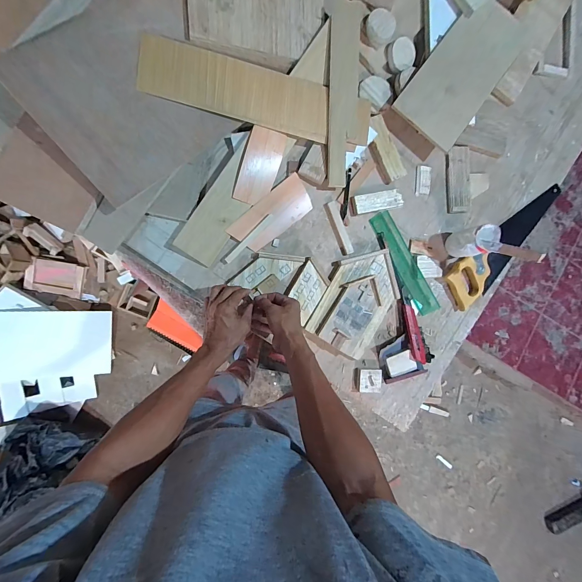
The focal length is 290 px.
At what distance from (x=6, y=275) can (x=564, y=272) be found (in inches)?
95.73

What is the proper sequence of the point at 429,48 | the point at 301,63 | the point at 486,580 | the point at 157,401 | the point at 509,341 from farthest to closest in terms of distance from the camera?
1. the point at 509,341
2. the point at 429,48
3. the point at 301,63
4. the point at 157,401
5. the point at 486,580

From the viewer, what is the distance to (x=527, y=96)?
2.431ft

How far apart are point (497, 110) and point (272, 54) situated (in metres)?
0.559

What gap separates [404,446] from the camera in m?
1.388

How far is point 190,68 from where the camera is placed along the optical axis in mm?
539

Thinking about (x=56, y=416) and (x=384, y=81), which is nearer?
(x=384, y=81)

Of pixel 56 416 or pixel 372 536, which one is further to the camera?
pixel 56 416

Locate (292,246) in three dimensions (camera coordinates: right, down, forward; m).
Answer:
(0.002, -0.097, 0.644)

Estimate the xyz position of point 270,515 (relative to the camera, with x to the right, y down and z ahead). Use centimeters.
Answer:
(-2.0, 21.9, 28.6)

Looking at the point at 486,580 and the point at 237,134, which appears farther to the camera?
the point at 237,134

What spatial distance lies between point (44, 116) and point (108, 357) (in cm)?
105.1

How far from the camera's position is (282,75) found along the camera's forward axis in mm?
590

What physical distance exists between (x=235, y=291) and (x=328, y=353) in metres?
0.254

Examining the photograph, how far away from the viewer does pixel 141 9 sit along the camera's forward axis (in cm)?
51.7

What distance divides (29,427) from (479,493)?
6.646ft

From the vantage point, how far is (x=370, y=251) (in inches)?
26.27

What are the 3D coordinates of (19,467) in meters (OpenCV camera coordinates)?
(-1.006, 0.654, 1.085)

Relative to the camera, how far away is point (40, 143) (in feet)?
1.737

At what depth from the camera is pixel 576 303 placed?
55.11 inches

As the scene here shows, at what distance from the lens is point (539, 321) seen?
54.37 inches

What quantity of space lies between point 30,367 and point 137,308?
457mm

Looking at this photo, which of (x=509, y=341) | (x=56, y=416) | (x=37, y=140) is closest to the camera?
(x=37, y=140)
